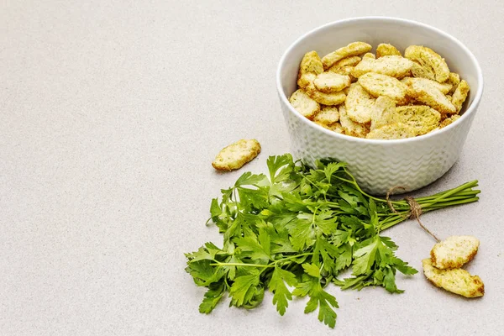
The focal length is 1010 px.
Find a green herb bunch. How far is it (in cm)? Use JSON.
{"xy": [304, 237], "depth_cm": 65.3}
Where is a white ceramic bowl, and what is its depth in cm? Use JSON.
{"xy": [380, 153], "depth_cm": 66.5}
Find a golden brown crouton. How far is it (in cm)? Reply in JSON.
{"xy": [454, 280], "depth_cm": 64.3}
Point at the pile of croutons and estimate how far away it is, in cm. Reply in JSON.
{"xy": [380, 91], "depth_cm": 69.7}
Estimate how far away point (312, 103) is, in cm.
71.1
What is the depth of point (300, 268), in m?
0.658
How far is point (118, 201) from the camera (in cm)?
73.4
